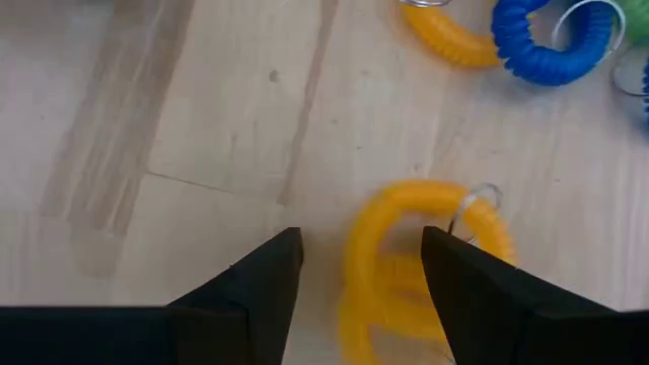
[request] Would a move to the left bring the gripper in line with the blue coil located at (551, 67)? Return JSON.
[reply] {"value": false}
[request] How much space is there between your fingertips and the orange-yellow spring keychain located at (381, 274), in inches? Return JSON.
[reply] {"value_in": 0.5}
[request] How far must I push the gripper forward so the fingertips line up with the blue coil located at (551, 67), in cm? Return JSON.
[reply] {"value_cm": 1.7}
